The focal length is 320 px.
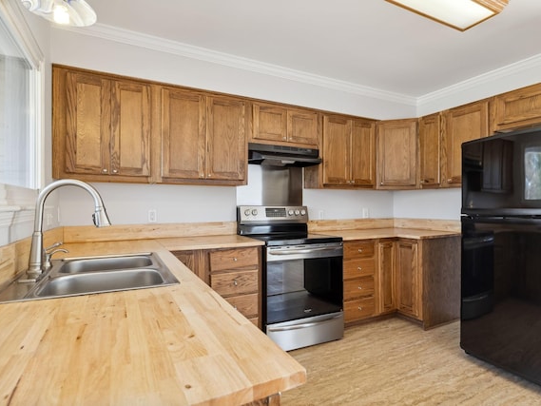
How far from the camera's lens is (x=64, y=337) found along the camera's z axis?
77cm

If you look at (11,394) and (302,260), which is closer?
(11,394)

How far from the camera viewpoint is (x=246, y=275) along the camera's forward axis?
8.28 ft

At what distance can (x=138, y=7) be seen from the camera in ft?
7.36

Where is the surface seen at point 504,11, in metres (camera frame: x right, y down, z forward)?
(1.65, -1.35, 2.17)

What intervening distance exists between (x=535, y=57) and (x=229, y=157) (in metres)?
2.97

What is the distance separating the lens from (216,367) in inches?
23.5

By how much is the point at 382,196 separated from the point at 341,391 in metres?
2.61

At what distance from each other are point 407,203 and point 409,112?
1.18 metres

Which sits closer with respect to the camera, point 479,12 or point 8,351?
point 8,351

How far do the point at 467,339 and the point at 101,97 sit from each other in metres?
3.36

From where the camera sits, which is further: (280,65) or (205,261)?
(280,65)

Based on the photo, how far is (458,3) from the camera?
171cm

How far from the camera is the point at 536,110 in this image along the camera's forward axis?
260cm

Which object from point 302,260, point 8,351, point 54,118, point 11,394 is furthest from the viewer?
point 302,260

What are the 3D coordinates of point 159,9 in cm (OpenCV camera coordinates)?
(-78, -137, 227)

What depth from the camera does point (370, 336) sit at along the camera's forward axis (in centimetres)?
289

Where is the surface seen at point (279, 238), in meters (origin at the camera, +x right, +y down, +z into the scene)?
(0.08, 0.32, 2.83)

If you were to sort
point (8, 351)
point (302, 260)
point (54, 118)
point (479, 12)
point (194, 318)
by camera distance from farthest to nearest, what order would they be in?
point (302, 260)
point (54, 118)
point (479, 12)
point (194, 318)
point (8, 351)

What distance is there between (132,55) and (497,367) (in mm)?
3672

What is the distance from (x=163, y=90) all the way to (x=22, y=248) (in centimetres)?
164

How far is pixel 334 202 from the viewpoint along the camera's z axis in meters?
3.71

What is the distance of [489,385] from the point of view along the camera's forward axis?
2.07 metres
